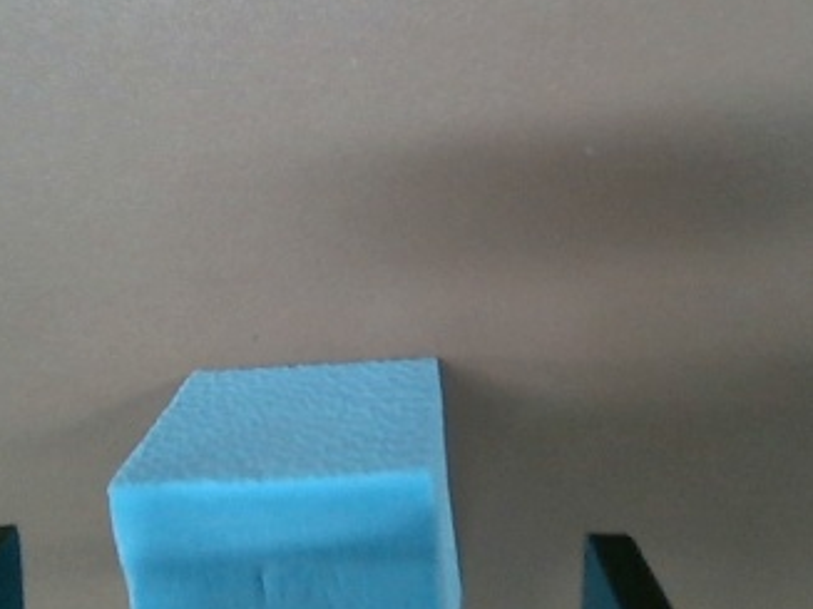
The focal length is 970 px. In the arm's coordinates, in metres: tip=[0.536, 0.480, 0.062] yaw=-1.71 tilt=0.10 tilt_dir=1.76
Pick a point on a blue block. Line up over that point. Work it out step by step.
Blue block: at (282, 503)
Where the gripper would land: (310, 552)
Error right in the image ~ -0.005 m
Error up in the image ~ 0.009 m
Image right, in the arm's axes = (cos(yaw), sin(yaw)) = (cos(-1.71), sin(-1.71)) = (-0.139, -0.990)
Image up, in the arm's axes = (-sin(yaw), cos(yaw)) = (0.990, -0.139)
Move = error right * image right + error up * image up = -0.005 * (-0.139, -0.990) + 0.009 * (0.990, -0.139) = (0.010, 0.004) m
Goal = tip + move = (0.536, 0.480) + (0.010, 0.004) = (0.546, 0.484) m
Distance to move = sqrt(0.010**2 + 0.004**2) = 0.011 m
Lined up already (within 0.02 m)? 0.011 < 0.02, so yes
